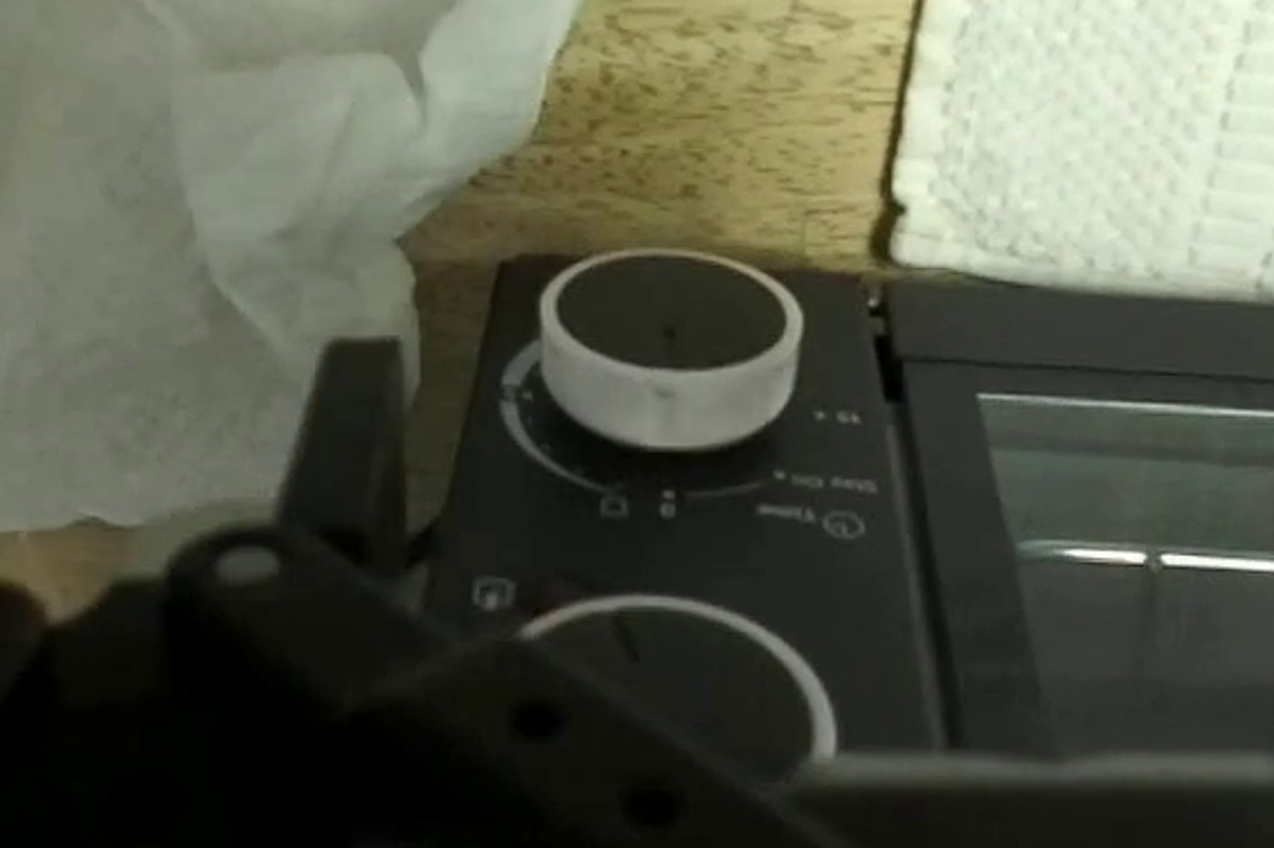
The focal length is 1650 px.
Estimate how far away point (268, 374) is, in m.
0.336
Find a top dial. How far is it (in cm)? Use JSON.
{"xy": [701, 680], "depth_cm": 19.6}
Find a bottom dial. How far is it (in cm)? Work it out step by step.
Position in the image: (671, 352)
Opposite edges: (536, 350), (800, 350)
Span in pixels = 800 - 536 = 264 px
Real span ≈ 4.1 cm
Depth = focal length * real span / span in pixels = 1650 * 4.1 / 264 = 25.6 cm
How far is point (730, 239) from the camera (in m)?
0.341
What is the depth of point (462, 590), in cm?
23.6
